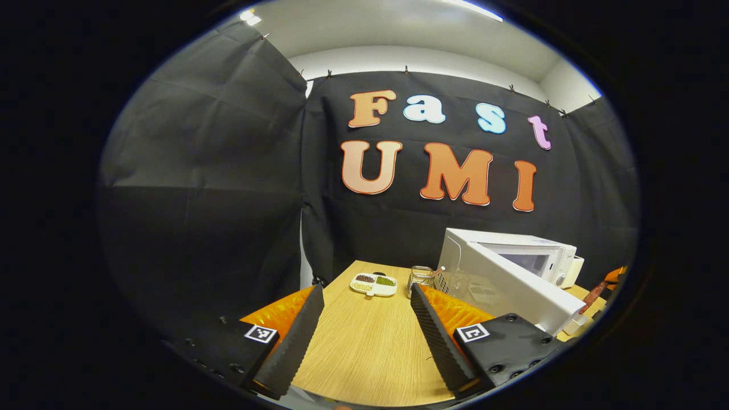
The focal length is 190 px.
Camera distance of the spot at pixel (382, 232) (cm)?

94.8

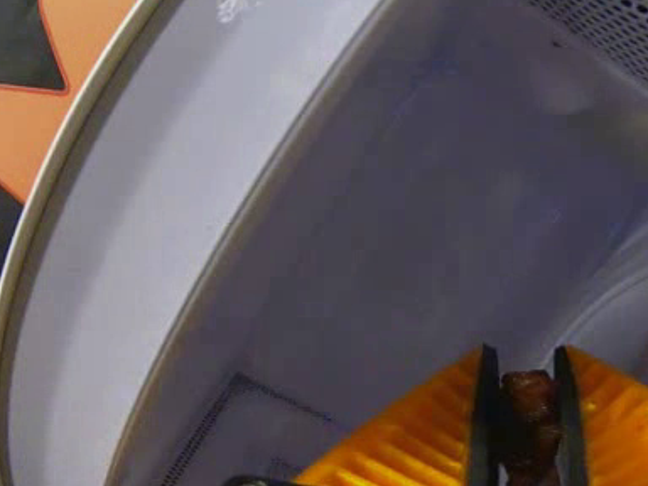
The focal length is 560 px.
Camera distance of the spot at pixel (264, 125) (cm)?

7.0

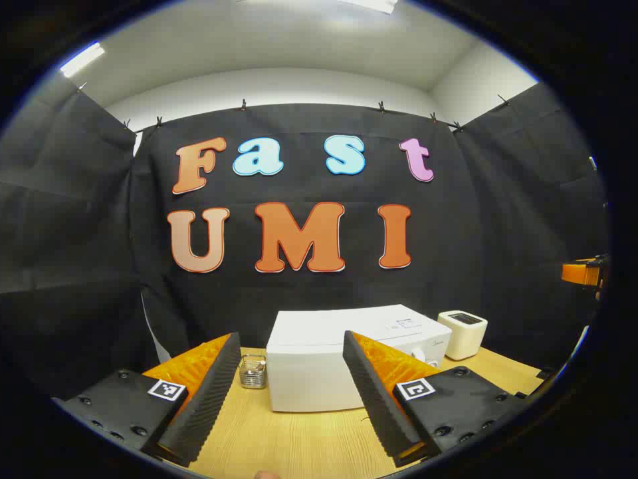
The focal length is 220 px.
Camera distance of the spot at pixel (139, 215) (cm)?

82.8

